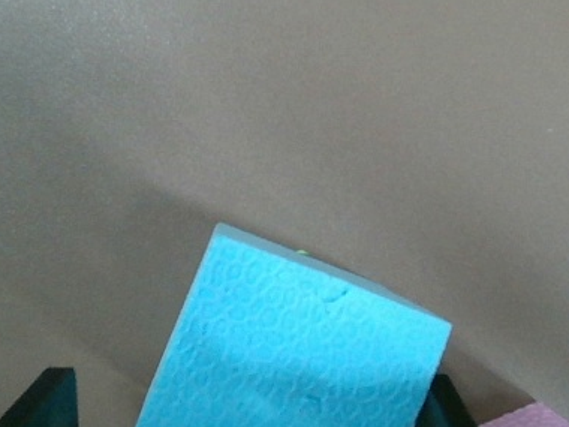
to point at the light-blue block how must the gripper move in left right and up down Answer: right by 0.011 m, up by 0.019 m
